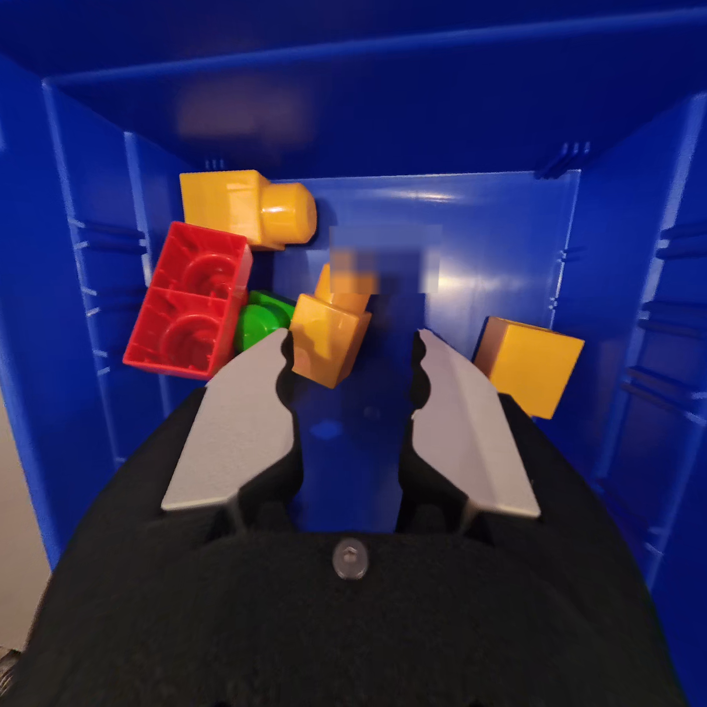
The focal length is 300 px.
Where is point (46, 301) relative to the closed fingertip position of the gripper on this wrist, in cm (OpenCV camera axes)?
(-10.0, -0.8, -4.7)

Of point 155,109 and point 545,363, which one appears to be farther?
point 545,363

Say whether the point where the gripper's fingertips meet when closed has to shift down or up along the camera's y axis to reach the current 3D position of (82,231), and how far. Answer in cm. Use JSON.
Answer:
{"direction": "up", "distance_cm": 3.4}

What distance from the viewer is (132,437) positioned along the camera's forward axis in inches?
5.12

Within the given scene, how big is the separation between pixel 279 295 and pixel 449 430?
4.90 inches

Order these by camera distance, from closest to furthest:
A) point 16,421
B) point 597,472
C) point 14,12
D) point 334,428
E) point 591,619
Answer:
point 591,619 → point 14,12 → point 16,421 → point 597,472 → point 334,428

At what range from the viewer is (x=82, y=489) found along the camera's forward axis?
11.2 cm

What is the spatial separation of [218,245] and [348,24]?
0.089 m

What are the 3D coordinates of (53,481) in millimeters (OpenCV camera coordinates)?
(-105, 45, 104)

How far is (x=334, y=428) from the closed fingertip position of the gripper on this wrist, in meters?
0.074

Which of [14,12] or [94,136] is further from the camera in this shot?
[94,136]

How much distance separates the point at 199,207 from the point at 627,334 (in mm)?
184

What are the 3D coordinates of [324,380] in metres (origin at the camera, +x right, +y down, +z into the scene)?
(-0.014, 0.013, 0.143)

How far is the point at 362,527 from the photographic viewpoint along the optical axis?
0.203 meters

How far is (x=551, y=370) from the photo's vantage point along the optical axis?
0.129 metres

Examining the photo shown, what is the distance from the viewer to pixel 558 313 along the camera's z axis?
0.148 meters

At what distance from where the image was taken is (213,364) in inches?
4.63

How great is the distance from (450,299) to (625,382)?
0.080m

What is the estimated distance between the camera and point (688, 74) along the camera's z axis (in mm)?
81

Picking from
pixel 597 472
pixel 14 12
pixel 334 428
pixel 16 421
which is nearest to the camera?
pixel 14 12

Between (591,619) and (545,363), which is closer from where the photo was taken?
(591,619)

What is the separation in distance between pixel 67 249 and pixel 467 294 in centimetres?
16.8

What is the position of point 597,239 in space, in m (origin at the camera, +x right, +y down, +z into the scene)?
(0.103, -0.048, 0.124)

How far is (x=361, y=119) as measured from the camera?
0.350 ft

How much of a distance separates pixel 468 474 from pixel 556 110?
0.391 feet

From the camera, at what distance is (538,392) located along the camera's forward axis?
0.432ft

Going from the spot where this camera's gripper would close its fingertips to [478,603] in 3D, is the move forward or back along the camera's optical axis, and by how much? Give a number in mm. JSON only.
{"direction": "back", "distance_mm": 99}
